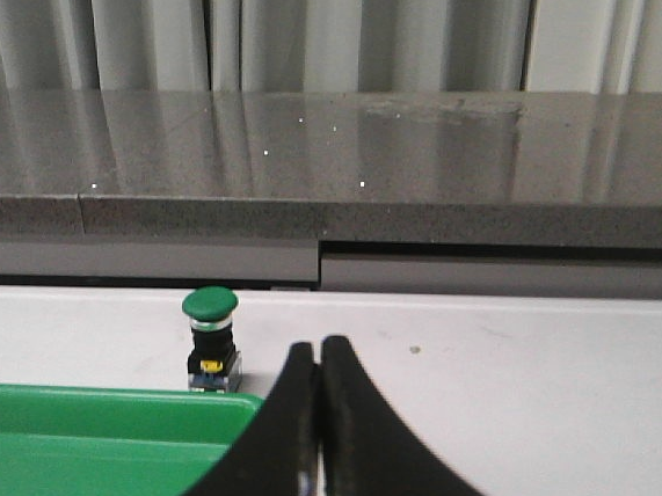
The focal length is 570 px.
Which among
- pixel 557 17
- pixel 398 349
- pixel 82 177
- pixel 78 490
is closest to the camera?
pixel 78 490

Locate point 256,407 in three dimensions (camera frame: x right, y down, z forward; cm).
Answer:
(-4.8, 10.3, 37.4)

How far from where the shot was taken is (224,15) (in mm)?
935

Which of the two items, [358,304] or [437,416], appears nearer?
[437,416]

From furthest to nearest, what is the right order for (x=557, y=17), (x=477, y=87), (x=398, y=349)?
1. (x=477, y=87)
2. (x=557, y=17)
3. (x=398, y=349)

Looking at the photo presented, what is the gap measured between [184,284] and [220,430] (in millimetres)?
232

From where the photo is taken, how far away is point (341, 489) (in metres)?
0.075

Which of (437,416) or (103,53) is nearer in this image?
(437,416)

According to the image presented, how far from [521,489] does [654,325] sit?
9.82 inches

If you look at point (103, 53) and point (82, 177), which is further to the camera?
point (103, 53)

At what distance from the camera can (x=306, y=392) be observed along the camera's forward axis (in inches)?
3.56

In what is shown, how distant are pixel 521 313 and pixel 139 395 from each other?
13.29 inches

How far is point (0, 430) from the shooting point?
1.260 ft

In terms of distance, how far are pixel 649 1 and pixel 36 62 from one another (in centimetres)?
103.8

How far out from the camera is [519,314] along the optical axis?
52.9 centimetres

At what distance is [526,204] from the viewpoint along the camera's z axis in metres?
0.512

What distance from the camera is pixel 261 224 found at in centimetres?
53.0

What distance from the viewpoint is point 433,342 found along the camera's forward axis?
0.488 metres

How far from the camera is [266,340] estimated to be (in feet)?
1.609

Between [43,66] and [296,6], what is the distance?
1.538 feet

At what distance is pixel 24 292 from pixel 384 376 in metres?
0.366

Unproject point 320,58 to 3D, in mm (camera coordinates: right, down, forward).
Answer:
(-17, -316, 942)

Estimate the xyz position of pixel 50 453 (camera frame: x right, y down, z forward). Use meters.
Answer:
(-0.180, 0.132, 0.369)
